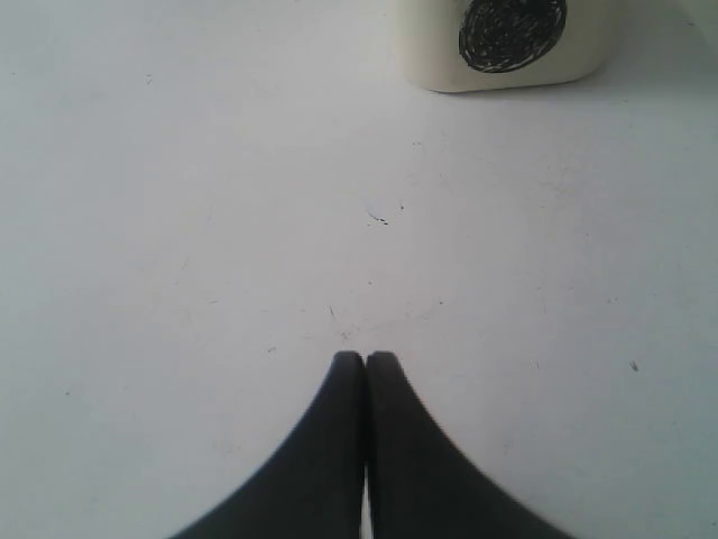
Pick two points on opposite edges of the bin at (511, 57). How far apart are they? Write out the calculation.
Actual size ~ 14.9 cm
Edges: (396, 46), (610, 46)
Size in pixels = 610 - 396 = 214 px
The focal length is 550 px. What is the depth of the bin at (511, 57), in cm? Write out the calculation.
Depth = focal length * actual size / size in pixels = 550 * 14.9 / 214 = 38.3 cm
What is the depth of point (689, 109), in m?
0.38
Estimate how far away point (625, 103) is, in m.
0.39
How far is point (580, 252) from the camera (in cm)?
29.7
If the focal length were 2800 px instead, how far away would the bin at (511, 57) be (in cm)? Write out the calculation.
Depth = focal length * actual size / size in pixels = 2800 * 14.9 / 214 = 195.0 cm
